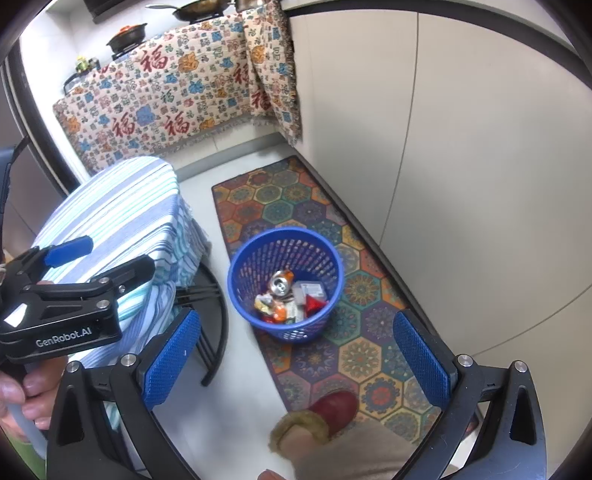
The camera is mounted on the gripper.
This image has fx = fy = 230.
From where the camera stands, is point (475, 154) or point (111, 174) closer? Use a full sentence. Comparing how far point (475, 154) and point (111, 174) are from the camera, the nearer is point (475, 154).
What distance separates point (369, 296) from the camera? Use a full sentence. The z-distance from the camera to point (369, 296) is 26.6 inches.
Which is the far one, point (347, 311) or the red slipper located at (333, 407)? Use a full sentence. In terms of distance to the camera, between point (347, 311) and the red slipper located at (333, 407) the larger belongs to point (347, 311).
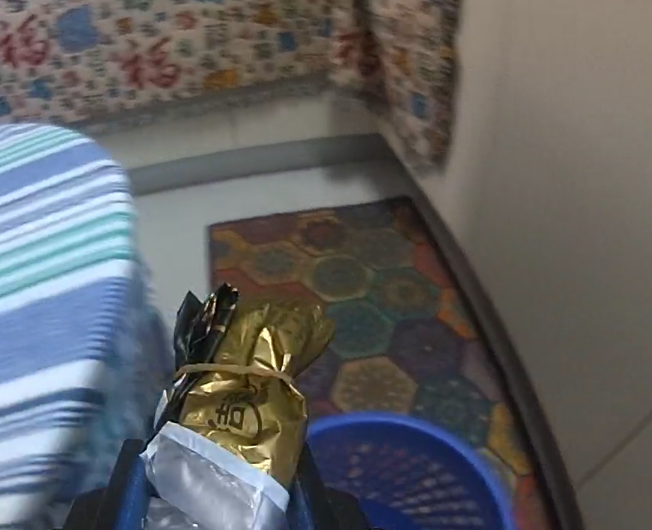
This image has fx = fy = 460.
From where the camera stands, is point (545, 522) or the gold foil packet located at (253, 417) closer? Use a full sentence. Comparing how far point (545, 522) and the gold foil packet located at (253, 417) are from the camera, the nearer is the gold foil packet located at (253, 417).
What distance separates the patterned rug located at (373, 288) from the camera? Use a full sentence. The z-distance from the camera to the patterned rug located at (373, 288) is 33.7 inches.
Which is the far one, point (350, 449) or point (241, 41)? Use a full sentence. In terms of distance to the camera, between point (350, 449) and point (241, 41) the larger belongs to point (241, 41).
